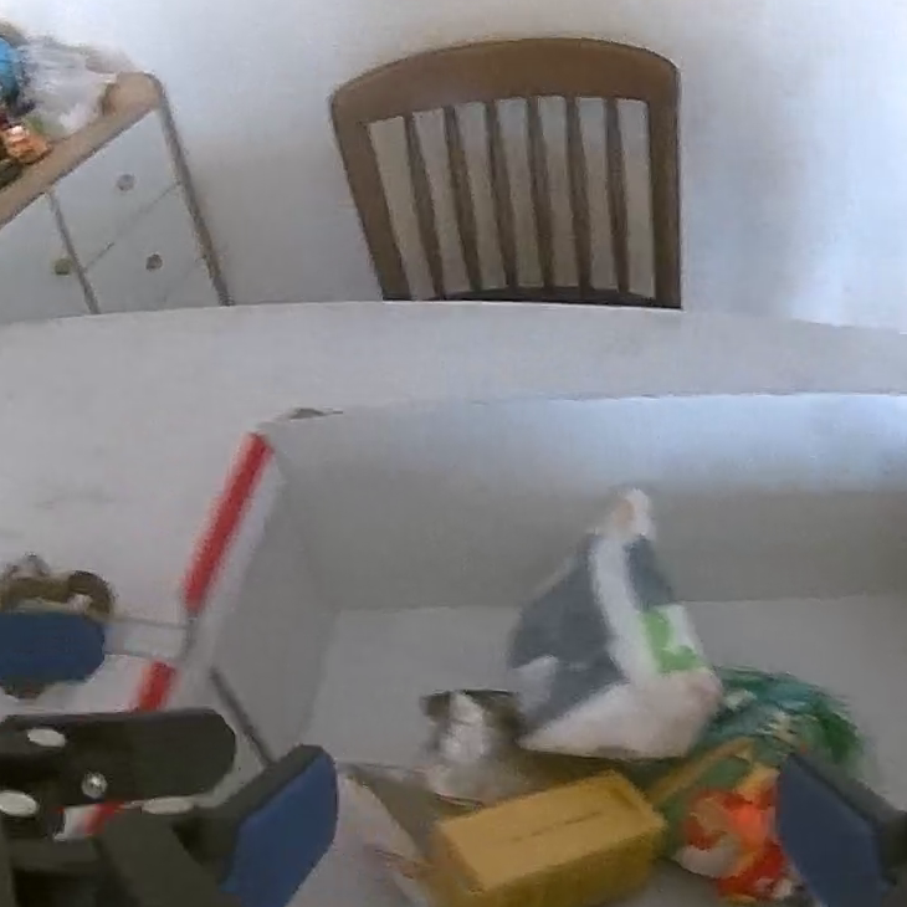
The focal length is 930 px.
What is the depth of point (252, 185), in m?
1.299
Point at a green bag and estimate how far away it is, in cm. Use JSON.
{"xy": [782, 708], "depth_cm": 31.6}
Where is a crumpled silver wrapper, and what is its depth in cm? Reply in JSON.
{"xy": [471, 727], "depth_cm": 32.2}
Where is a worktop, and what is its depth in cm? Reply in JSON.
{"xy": [86, 423], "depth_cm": 59.0}
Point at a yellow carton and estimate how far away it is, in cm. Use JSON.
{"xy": [546, 851], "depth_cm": 27.5}
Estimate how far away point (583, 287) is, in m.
1.259
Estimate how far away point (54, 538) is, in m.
0.503
